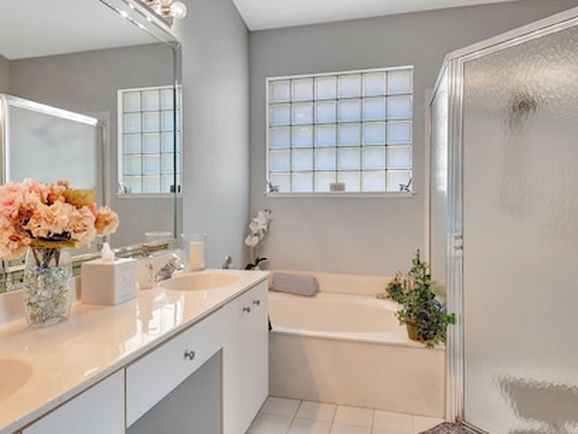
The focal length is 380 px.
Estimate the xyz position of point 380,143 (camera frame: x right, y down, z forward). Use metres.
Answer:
(0.74, -0.60, 3.11)

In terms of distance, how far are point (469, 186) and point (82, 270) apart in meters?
1.82

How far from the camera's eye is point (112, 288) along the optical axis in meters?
1.40

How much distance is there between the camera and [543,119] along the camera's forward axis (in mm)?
1666

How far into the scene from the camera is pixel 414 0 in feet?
9.09

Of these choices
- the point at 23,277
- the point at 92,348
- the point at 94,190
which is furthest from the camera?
the point at 94,190

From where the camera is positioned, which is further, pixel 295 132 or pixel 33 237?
pixel 295 132

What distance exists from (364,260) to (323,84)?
150cm

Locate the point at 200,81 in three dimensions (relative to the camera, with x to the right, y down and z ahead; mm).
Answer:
(-552, -845, 2370)

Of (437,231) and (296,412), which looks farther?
(437,231)

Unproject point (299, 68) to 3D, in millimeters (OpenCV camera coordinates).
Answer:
(88, -1234, 3161)

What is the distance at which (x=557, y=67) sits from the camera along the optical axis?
161 centimetres

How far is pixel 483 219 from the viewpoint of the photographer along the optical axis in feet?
6.29

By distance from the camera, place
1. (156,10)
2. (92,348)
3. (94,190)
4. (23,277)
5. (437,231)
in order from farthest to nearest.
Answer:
(437,231) → (156,10) → (94,190) → (23,277) → (92,348)

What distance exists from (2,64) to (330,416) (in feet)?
7.08

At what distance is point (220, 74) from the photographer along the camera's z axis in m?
2.67

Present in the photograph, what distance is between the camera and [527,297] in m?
1.74

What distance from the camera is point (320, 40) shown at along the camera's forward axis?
10.2 ft

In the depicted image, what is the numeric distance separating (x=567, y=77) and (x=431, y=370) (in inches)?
61.8

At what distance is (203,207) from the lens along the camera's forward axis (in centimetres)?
245

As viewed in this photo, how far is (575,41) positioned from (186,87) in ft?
6.14

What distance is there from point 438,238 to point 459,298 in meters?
0.58

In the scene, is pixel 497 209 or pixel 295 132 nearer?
pixel 497 209
